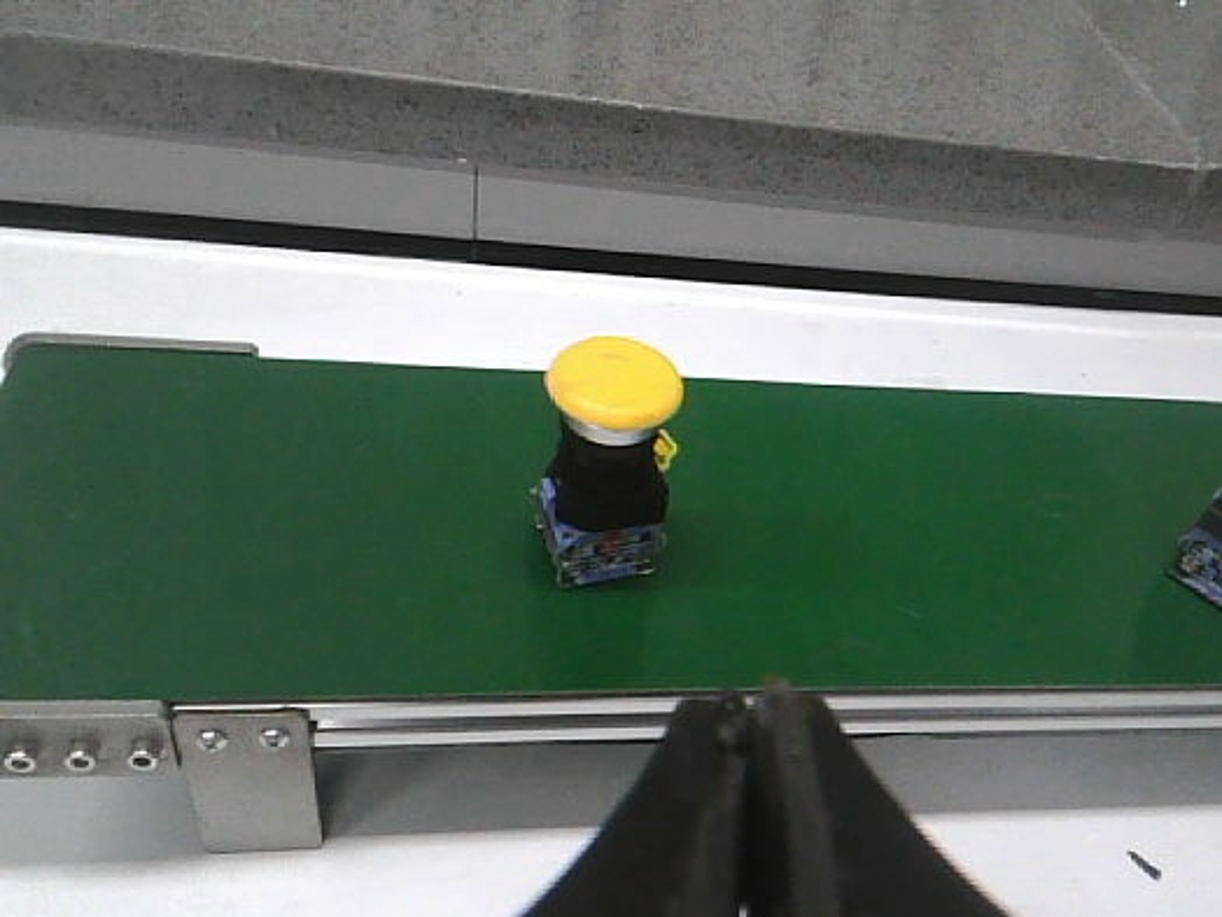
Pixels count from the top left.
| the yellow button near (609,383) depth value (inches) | 12.2 |
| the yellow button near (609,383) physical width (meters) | 0.037 |
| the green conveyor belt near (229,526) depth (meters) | 0.346 |
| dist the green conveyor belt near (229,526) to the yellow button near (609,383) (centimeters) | 12.9 |
